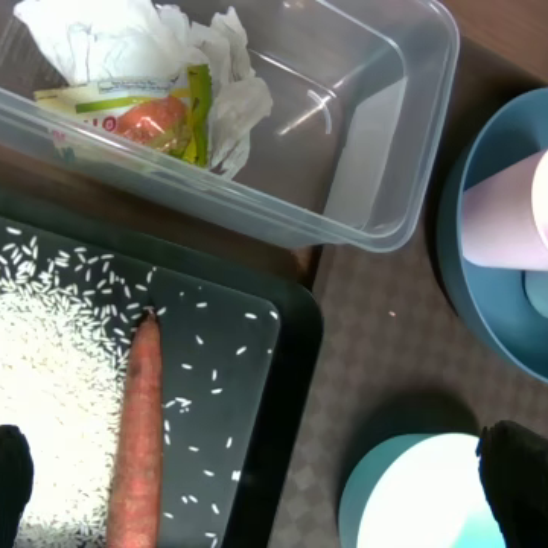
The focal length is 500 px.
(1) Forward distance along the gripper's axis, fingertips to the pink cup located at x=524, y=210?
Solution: 18.8 cm
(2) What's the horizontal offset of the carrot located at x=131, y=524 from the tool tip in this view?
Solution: left: 6.0 cm
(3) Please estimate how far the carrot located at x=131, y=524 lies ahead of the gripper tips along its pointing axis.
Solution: 9.7 cm
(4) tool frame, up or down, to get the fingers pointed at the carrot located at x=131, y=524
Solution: down
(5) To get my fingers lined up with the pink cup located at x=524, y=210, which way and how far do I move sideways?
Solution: right: 15.0 cm
